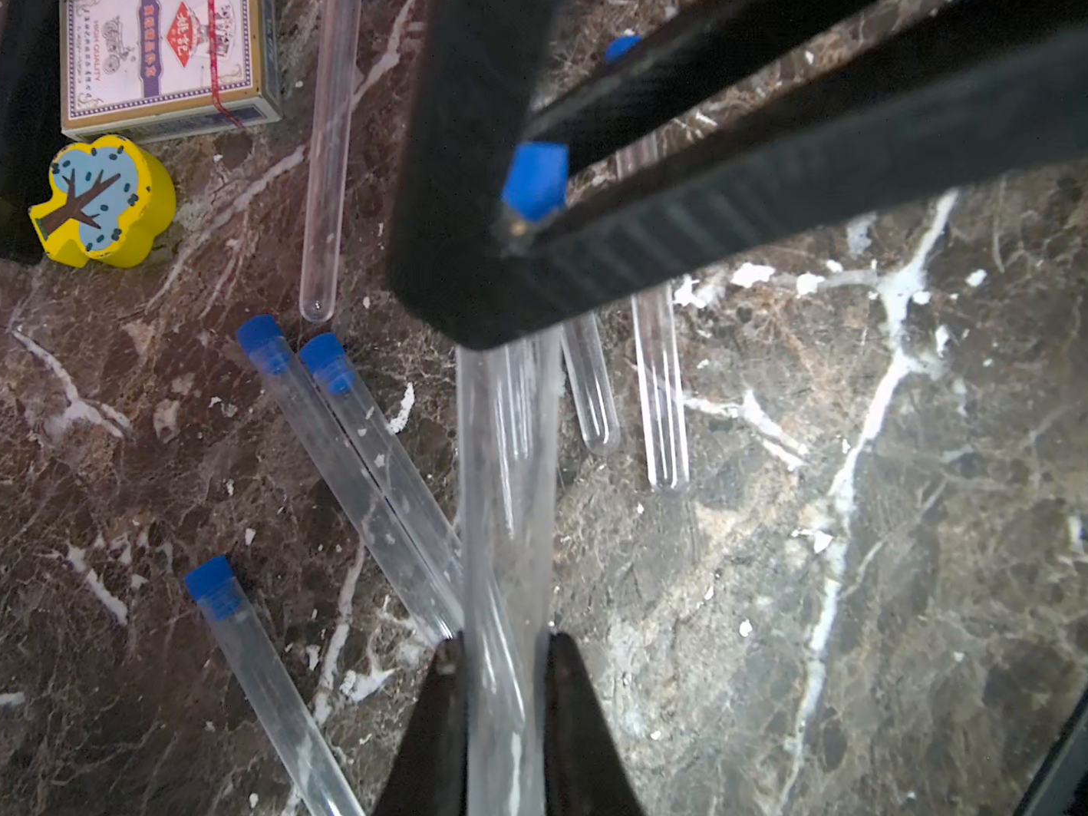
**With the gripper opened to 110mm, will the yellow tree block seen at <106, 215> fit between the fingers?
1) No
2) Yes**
2

